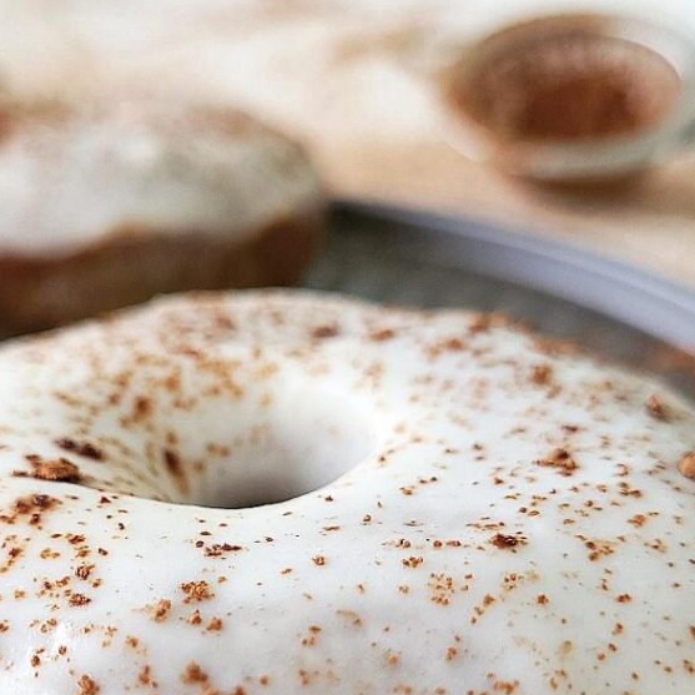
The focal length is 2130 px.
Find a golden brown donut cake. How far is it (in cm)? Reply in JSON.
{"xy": [281, 668], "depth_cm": 14.5}
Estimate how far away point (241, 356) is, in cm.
18.2
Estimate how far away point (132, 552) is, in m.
0.15
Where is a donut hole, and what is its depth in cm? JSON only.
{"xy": [275, 453], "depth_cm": 17.9}
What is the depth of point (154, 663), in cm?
14.5
